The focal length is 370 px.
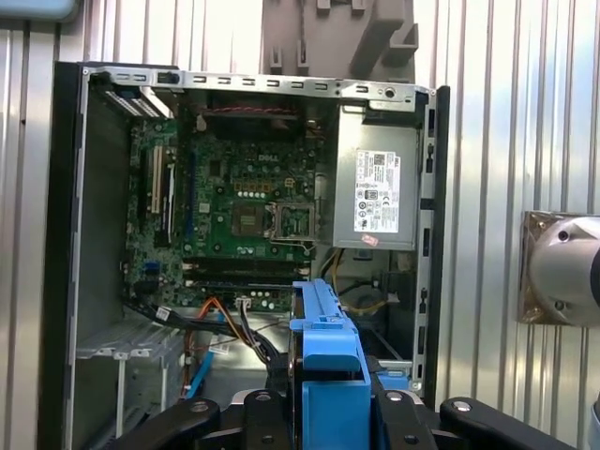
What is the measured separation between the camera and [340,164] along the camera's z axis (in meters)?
0.355

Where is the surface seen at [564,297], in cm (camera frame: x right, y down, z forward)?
(34.2, 8.6, 47.1)

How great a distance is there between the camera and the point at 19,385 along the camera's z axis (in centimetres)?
49.4

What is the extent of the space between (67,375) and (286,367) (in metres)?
0.288

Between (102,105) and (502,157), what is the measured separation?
1.696ft

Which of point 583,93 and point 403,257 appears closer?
point 403,257

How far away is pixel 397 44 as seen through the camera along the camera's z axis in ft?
1.570

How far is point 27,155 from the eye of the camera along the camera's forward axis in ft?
1.631

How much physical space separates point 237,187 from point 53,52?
0.315 m

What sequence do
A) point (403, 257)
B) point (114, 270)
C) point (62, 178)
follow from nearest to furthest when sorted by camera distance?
point (62, 178), point (403, 257), point (114, 270)

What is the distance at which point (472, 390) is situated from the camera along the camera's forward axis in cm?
52.8

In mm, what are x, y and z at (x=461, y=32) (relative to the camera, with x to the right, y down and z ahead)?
(233, -283, 524)

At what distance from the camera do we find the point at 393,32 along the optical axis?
0.396 m

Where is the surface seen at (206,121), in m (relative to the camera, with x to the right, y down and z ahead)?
(-0.092, -0.109, 0.370)

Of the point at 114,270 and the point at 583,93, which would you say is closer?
the point at 114,270

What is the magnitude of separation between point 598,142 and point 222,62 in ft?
1.795

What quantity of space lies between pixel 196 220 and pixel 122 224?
0.092 meters

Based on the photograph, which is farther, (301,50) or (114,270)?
(301,50)

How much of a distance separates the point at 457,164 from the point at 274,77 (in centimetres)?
31.4

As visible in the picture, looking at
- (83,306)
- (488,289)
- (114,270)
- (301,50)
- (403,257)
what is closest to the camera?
(83,306)

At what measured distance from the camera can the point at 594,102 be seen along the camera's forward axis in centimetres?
53.0

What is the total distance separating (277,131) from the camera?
0.400 metres

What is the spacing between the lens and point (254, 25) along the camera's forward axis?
0.510 meters
